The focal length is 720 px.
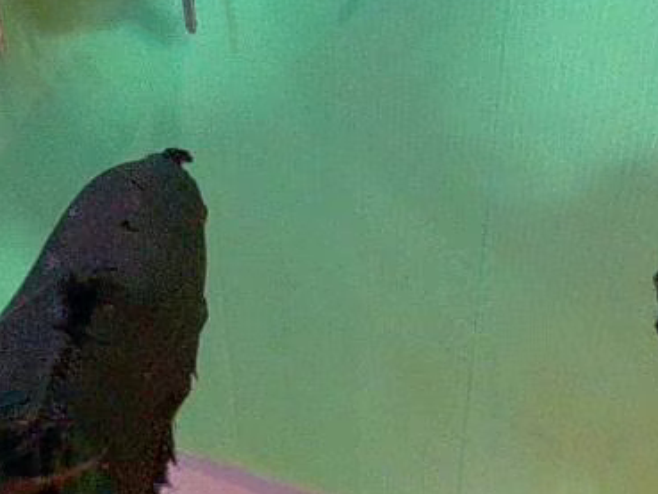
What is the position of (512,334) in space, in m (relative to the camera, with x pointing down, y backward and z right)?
(0.035, -0.283, 0.073)

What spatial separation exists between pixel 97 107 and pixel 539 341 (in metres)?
0.21

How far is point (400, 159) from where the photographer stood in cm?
26.7

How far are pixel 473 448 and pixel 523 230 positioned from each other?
0.11 m

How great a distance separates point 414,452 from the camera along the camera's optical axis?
33.6cm

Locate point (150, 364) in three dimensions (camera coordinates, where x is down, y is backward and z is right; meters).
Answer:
(0.012, -0.074, -0.018)

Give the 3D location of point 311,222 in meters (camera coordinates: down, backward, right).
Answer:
(-0.010, -0.297, -0.007)

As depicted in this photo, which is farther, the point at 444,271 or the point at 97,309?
the point at 444,271

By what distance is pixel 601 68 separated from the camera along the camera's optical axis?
0.22 meters

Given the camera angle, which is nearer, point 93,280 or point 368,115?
point 93,280

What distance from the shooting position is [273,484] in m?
0.39

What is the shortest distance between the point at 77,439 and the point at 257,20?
224 mm

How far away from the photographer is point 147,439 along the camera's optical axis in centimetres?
7.2

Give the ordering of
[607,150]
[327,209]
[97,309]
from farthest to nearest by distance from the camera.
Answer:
[327,209] → [607,150] → [97,309]

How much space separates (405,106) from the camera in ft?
0.84

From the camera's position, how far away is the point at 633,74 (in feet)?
0.72

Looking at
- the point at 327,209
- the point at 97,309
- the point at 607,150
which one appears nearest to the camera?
the point at 97,309

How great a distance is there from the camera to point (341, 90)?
0.26 m

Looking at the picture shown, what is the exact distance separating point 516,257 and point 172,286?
205 millimetres

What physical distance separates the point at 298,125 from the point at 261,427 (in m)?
0.17

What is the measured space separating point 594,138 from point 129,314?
7.81 inches

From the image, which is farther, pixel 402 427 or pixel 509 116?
pixel 402 427

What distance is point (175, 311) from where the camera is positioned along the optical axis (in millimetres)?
80
